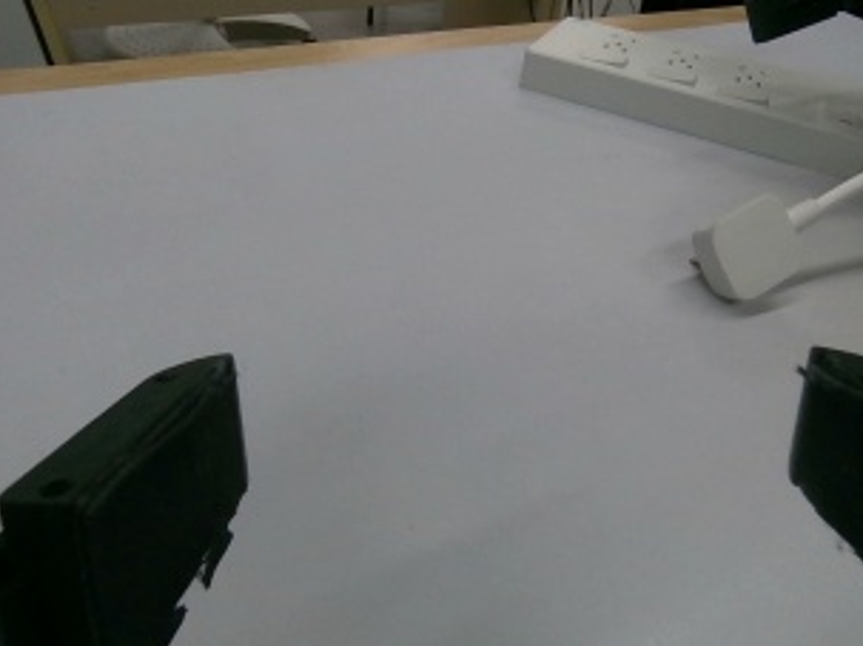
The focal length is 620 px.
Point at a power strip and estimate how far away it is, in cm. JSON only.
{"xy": [778, 112], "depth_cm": 35.8}
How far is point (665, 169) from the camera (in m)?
0.35
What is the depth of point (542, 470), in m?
0.19
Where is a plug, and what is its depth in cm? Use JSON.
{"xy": [747, 249], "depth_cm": 25.2}
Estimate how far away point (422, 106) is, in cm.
37.9
